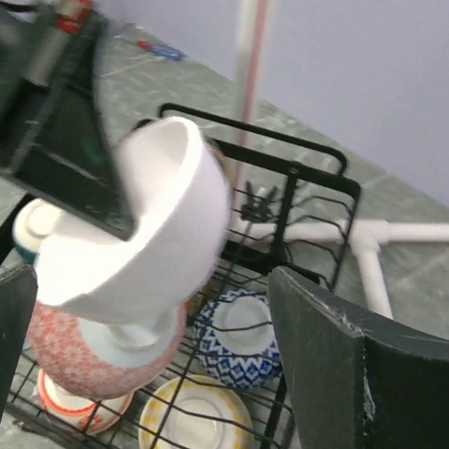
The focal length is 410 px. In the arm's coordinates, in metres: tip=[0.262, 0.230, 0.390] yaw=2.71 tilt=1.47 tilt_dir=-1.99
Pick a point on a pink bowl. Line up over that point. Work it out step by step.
Pink bowl: pixel (97, 379)
Going straight down, the gripper lands at: (160, 312)
Gap right in the picture ≈ -0.047 m
Gap up in the picture ≈ -0.008 m
Picture right, in the arm's axes = (cos(yaw), sin(yaw)) = (cos(2.71), sin(2.71)) = (-0.908, 0.418)
Picture up, in the arm's axes = (-sin(yaw), cos(yaw)) = (-0.418, -0.908)
Move = gap right · picture right + gap up · picture up = -0.047 · (-0.908, 0.418) + (-0.008) · (-0.418, -0.908) = (0.046, -0.012) m
Target = tip + move = (0.262, 0.230) + (0.046, -0.012) = (0.308, 0.218) m
Distance to move = √(0.046² + (-0.012)²) = 0.048 m
Lined up before the move (within 0.02 m)? 0.048 ≥ 0.02, so no
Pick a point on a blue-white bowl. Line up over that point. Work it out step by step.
Blue-white bowl: pixel (238, 311)
Going straight down, the gripper lands at: (160, 312)
Gap right in the picture ≈ 0.061 m
Gap up in the picture ≈ 0.106 m
Picture right, in the arm's axes = (cos(yaw), sin(yaw)) = (cos(2.71), sin(2.71)) = (-0.908, 0.418)
Picture up, in the arm's axes = (-sin(yaw), cos(yaw)) = (-0.418, -0.908)
Move = gap right · picture right + gap up · picture up = 0.061 · (-0.908, 0.418) + 0.106 · (-0.418, -0.908) = (-0.100, -0.071) m
Target = tip + move = (0.262, 0.230) + (-0.100, -0.071) = (0.162, 0.159) m
Distance to move = √((-0.100)² + (-0.071)²) = 0.123 m
Lined up before the move (within 0.02 m)? 0.123 ≥ 0.02, so no
